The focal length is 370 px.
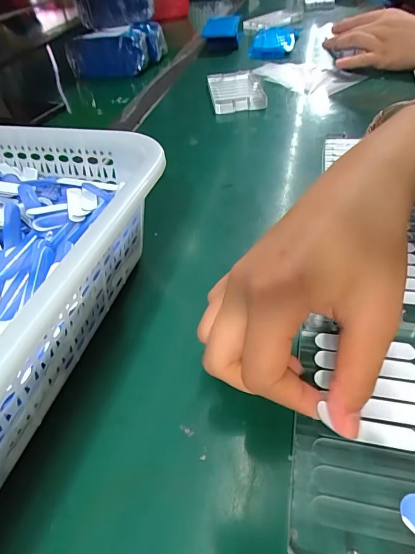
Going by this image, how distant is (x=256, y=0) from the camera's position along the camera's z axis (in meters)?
1.163

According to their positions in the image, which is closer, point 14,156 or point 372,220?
point 372,220

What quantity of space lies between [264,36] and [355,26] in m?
0.216

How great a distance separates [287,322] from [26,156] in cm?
25.0

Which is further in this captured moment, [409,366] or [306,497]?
[409,366]

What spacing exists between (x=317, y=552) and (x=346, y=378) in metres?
0.070

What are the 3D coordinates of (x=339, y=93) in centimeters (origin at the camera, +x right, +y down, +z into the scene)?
(17.6, -24.5, 48.9)

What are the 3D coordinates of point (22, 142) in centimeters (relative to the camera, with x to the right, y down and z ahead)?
(-14.3, -10.4, 28.2)

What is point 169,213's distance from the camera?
1.058 ft

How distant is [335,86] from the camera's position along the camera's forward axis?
19.77 inches

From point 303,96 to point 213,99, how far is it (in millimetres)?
118

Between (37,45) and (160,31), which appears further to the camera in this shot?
(37,45)

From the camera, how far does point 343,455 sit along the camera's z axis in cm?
16.5

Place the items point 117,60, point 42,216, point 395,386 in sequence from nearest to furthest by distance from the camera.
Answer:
point 395,386 → point 42,216 → point 117,60

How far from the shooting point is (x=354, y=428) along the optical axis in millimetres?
166

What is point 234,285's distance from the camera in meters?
0.167

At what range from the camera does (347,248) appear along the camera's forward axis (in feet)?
0.492

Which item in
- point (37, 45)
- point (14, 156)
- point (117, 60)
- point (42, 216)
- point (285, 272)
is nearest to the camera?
point (285, 272)

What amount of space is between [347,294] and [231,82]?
0.457 metres

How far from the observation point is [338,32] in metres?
0.545

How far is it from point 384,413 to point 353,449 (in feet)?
0.081

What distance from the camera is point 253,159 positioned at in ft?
1.273

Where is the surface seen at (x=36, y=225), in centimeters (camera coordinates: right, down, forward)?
(-10.6, -3.2, 22.8)
